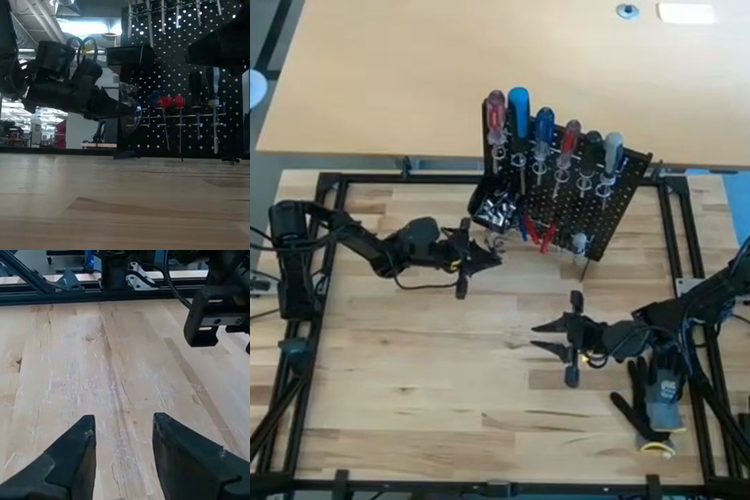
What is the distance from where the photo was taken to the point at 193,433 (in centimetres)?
9.1

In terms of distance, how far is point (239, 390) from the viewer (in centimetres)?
37.4

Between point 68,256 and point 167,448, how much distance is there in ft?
11.077

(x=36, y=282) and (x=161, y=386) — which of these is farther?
(x=36, y=282)

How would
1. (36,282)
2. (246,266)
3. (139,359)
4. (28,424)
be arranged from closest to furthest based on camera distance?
(246,266) → (28,424) → (139,359) → (36,282)

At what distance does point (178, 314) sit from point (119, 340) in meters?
0.152

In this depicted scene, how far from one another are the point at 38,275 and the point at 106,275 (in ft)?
0.441

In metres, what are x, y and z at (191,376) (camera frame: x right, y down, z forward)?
(0.087, 0.002, 0.393)

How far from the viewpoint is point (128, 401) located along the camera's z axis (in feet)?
1.126

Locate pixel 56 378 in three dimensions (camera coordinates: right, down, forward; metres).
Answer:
(-0.090, 0.004, 0.369)

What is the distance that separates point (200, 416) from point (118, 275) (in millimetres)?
355

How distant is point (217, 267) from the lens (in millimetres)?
292

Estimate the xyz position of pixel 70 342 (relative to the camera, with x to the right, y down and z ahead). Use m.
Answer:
(-0.086, -0.051, 0.447)

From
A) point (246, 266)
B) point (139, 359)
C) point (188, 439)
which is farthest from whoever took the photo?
point (139, 359)

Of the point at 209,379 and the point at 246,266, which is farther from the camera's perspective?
the point at 209,379

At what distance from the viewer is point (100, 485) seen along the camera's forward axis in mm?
249

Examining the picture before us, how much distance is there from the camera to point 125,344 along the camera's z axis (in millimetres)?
451

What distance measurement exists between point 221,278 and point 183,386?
0.455ft

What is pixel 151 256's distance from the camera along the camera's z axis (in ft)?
1.784

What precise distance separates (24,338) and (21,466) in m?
0.249

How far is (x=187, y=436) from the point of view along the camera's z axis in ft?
0.293

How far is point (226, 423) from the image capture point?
32.5 cm

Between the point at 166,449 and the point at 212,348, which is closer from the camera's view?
the point at 166,449
